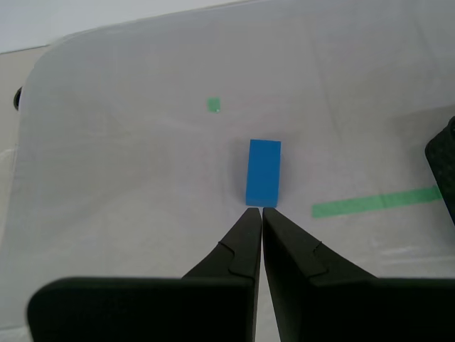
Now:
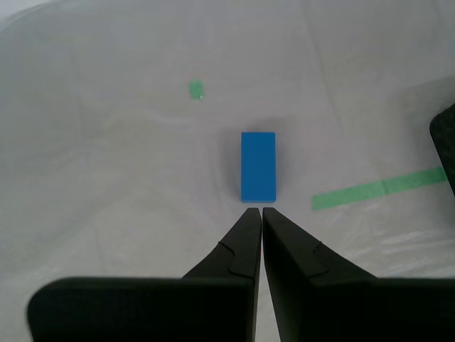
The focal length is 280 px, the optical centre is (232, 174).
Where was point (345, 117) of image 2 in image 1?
[346, 136]
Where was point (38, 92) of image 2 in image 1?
[73, 98]
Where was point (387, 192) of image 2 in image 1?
[384, 206]
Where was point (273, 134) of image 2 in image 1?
[279, 143]
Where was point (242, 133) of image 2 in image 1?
[251, 140]
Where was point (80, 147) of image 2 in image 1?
[103, 147]
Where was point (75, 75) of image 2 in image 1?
[107, 86]
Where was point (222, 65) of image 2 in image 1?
[237, 85]
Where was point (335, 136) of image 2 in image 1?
[337, 152]
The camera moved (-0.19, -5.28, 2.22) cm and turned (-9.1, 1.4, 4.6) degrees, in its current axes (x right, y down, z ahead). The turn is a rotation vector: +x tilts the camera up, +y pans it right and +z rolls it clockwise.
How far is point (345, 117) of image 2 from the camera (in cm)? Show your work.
In image 1: (346, 136)
Lens distortion: small
Without the rotation = (346, 136) rotated by (9.1, -1.4, -4.6) degrees = (337, 81)
Disparity in y = 81 - 117 = -36 px
Pixels from centre = 81 - 174 = -93 px
Depth = (focal length * move down - pixels from centre * move ahead) / disparity = (280 * (-5.28) - (-93) * 2.22) / (-36) = (-1478.4 - (-206.46)) / (-36) = -1271.94 / (-36) = 35.3 cm
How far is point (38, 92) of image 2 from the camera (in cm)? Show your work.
In image 1: (73, 98)
Lens distortion: small
Without the rotation = (73, 98) rotated by (9.1, -1.4, -4.6) degrees = (47, 61)
Disparity in y = 61 - 92 = -31 px
Pixels from centre = 61 - 174 = -113 px
Depth = (focal length * move down - pixels from centre * move ahead) / disparity = (280 * (-5.28) - (-113) * 2.22) / (-31) = (-1478.4 - (-250.86)) / (-31) = -1227.54 / (-31) = 39.6 cm
